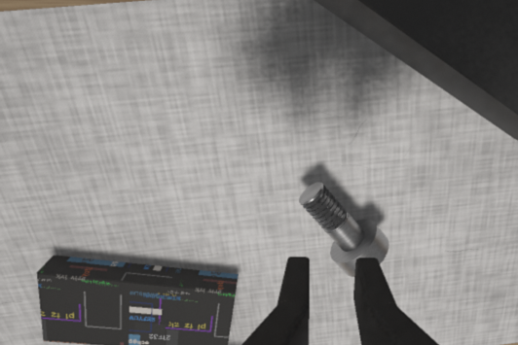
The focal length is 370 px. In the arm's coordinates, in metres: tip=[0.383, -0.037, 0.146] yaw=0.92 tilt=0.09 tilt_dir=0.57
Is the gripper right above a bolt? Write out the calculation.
Bolt: at (344, 229)
Where the gripper would land: (309, 176)
Gap right in the picture ≈ 0.019 m
Gap up in the picture ≈ -0.025 m
Picture right, in the arm's axes = (cos(yaw), sin(yaw)) = (cos(0.92), sin(0.92)) = (0.606, 0.796)
Picture up, in the arm's axes = (-sin(yaw), cos(yaw)) = (-0.796, 0.606)
Move = gap right * picture right + gap up * picture up = 0.019 * (0.606, 0.796) + (-0.025) * (-0.796, 0.606) = (0.031, 0.000) m
New position = tip + move = (0.383, -0.037) + (0.031, 0.000) = (0.414, -0.037) m
Length of the move = sqrt(0.031^2 + 0.000^2) = 0.031 m
Lined up (within 0.02 m)? 0.031 >= 0.02, so no
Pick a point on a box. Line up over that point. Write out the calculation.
Box: at (491, 30)
Where the gripper would land: (309, 176)
Gap right in the picture ≈ 0.058 m
Gap up in the picture ≈ 0.094 m
Picture right, in the arm's axes = (cos(yaw), sin(yaw)) = (cos(0.92), sin(0.92)) = (0.606, 0.796)
Picture up, in the arm's axes = (-sin(yaw), cos(yaw)) = (-0.796, 0.606)
Move = gap right * picture right + gap up * picture up = 0.058 * (0.606, 0.796) + 0.094 * (-0.796, 0.606) = (-0.040, 0.103) m
New position = tip + move = (0.383, -0.037) + (-0.040, 0.103) = (0.343, 0.066) m
Length of the move = sqrt((-0.040)^2 + 0.103^2) = 0.110 m
Lined up before the move (within 0.02 m)? 0.110 >= 0.02, so no
